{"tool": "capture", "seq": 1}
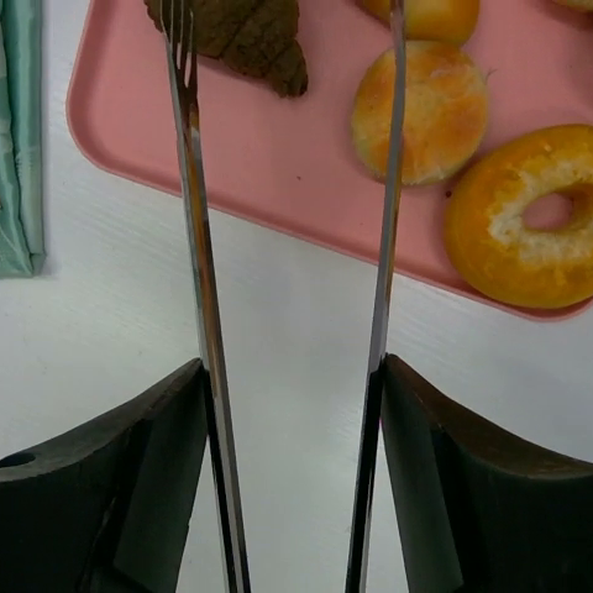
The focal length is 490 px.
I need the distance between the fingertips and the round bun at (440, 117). 142 mm
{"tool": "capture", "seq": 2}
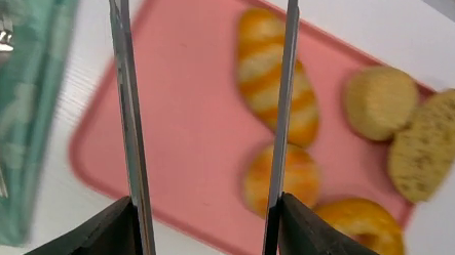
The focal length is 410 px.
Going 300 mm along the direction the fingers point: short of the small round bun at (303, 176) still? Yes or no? no
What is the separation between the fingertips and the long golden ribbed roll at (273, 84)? 211 mm
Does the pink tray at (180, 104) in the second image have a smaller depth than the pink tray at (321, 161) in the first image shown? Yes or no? no
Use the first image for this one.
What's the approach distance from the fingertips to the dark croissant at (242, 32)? 161 mm
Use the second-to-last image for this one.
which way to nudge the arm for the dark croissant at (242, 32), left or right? left
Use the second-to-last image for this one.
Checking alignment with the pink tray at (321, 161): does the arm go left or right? right
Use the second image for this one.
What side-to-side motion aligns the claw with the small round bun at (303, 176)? right: 73 mm
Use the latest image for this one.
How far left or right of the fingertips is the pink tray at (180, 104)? left: 31 mm
